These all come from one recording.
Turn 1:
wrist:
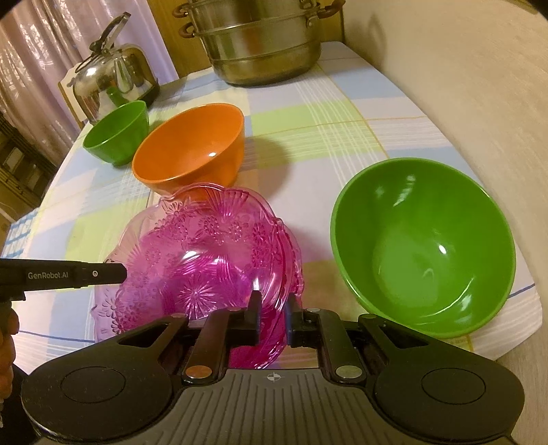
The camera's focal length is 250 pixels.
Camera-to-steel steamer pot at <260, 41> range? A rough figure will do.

37cm.

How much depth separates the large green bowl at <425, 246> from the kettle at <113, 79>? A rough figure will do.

22cm.

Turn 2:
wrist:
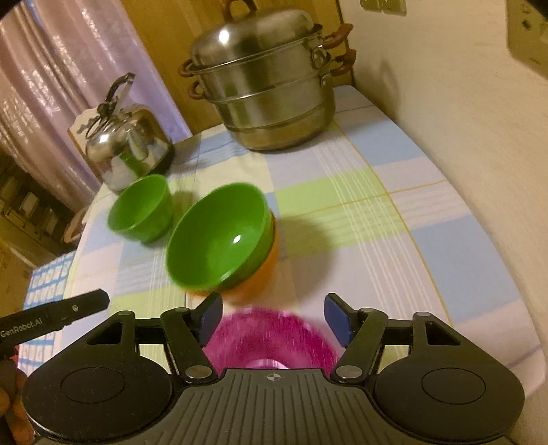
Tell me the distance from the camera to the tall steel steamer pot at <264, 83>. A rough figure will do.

38cm.

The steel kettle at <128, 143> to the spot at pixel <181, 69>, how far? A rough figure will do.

21cm.

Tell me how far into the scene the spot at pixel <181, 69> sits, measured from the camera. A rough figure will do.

48cm.

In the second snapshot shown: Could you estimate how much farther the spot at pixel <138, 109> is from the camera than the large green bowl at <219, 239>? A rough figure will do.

17cm.

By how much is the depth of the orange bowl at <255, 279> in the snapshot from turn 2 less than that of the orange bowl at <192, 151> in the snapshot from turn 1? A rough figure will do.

7cm.

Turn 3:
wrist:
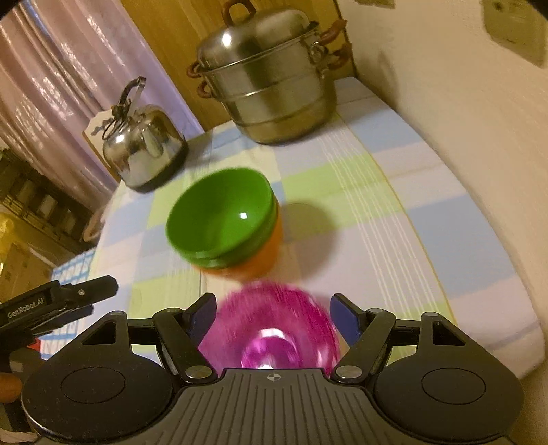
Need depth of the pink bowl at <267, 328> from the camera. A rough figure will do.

31cm.

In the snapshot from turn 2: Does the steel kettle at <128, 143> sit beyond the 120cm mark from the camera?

No.

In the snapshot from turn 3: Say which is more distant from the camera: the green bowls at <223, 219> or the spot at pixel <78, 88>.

The spot at pixel <78, 88>.

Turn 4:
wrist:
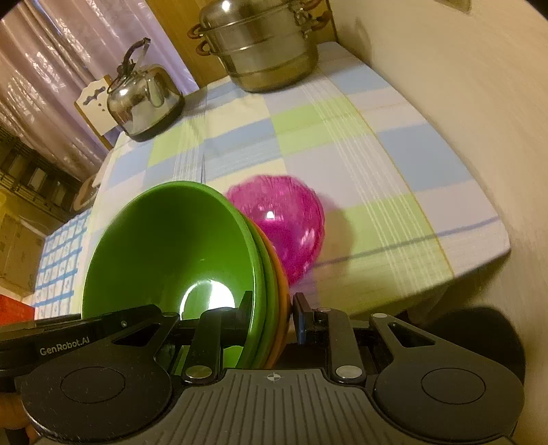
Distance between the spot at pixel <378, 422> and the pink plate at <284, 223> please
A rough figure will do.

33cm.

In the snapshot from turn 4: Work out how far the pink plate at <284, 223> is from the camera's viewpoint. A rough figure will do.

37cm.

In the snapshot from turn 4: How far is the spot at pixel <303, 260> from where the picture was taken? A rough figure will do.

30cm.

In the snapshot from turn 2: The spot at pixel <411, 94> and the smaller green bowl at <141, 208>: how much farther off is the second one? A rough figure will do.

13cm.

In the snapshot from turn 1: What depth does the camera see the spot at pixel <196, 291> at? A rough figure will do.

20cm.

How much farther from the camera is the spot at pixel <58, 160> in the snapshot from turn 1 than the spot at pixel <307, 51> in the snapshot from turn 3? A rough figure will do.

122cm.

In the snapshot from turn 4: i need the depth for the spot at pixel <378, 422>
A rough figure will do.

4cm.

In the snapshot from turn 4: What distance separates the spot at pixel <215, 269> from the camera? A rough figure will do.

18cm.

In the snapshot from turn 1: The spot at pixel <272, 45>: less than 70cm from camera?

Yes.

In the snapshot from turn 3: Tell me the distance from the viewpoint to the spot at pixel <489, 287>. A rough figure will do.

23cm.

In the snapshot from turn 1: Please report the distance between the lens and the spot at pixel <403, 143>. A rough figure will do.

31cm.

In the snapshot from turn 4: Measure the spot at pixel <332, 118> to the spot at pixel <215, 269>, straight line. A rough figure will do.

42cm.

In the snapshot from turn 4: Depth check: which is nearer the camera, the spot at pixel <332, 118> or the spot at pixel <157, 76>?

The spot at pixel <332, 118>.

